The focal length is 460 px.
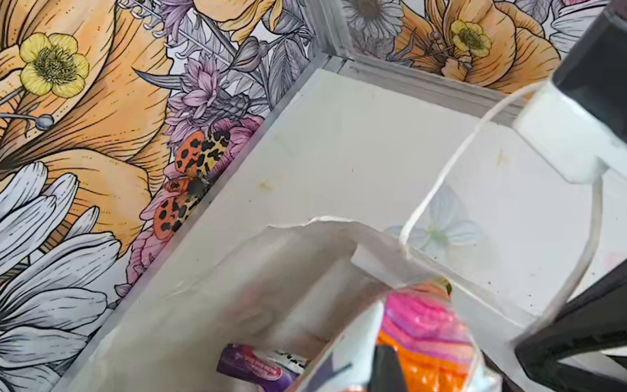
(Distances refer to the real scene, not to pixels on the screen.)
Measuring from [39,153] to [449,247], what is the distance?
0.420 m

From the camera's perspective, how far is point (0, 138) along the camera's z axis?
17.51 inches

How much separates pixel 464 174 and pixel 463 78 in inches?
7.74

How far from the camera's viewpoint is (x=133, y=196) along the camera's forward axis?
579 mm

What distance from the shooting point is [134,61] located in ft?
1.677

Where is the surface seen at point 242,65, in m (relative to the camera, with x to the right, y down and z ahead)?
(-0.097, -0.172, 0.640)

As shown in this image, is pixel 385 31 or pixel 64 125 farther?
pixel 385 31

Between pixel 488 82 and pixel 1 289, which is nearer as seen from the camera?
pixel 1 289

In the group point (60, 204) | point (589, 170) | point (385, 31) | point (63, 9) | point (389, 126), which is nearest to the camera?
point (589, 170)

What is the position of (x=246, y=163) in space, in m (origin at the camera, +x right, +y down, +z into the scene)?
(-0.090, -0.047, 0.658)

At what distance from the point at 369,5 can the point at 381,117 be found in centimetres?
17.3

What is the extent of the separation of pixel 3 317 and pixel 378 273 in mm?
426

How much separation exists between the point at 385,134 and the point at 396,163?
49mm

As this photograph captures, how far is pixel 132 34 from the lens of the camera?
499 mm

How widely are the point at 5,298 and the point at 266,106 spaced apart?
1.218 ft

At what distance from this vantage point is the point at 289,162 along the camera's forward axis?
634 mm

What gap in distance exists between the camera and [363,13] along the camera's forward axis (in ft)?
2.248

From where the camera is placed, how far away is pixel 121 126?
0.531 meters

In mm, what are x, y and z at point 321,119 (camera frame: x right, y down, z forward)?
(12, -105, 656)

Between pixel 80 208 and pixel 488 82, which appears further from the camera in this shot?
pixel 488 82

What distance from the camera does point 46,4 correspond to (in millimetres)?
427

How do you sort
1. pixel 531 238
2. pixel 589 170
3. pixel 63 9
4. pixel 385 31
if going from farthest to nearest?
pixel 385 31 > pixel 531 238 > pixel 63 9 > pixel 589 170

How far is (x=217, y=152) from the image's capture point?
2.175 feet
